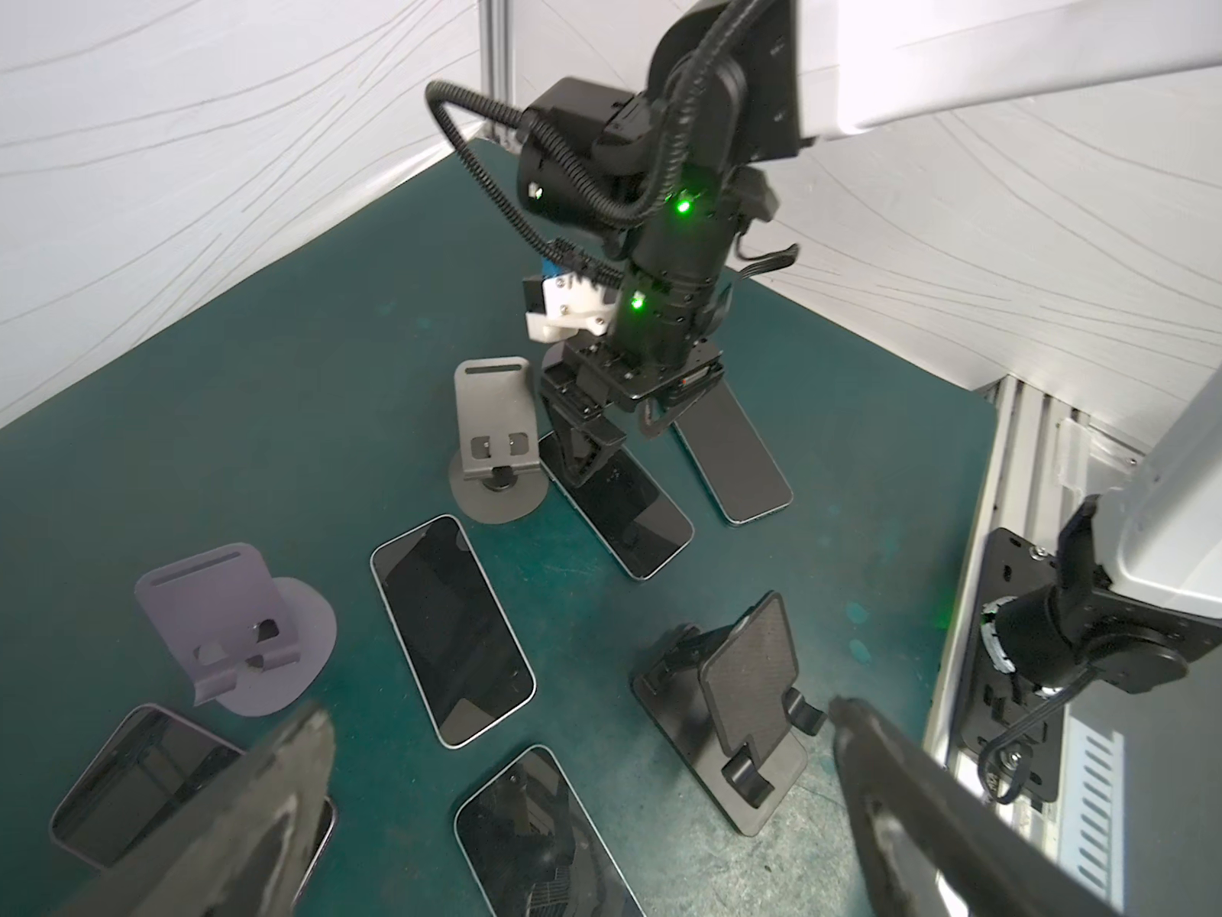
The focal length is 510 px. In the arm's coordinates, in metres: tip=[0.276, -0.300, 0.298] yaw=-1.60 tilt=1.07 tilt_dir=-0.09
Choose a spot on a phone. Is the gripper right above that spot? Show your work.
Phone: pixel (460, 644)
Going straight down, the gripper lands at: (533, 795)
Gap right in the picture: about -0.059 m
Gap up in the picture: about 0.086 m
Picture right, in the arm's axes = (cos(yaw), sin(yaw)) = (cos(-1.60), sin(-1.60)) = (-0.029, -1.000)
Picture up, in the arm's axes = (-sin(yaw), cos(yaw)) = (1.000, -0.029)
Move = gap right * picture right + gap up * picture up = -0.059 * (-0.029, -1.000) + 0.086 * (1.000, -0.029) = (0.088, 0.057) m
New position = tip + move = (0.276, -0.300) + (0.088, 0.057) = (0.364, -0.243) m
Distance to move = sqrt(0.088^2 + 0.057^2) = 0.105 m
Lined up (within 0.02 m)? 0.105 >= 0.02, so no
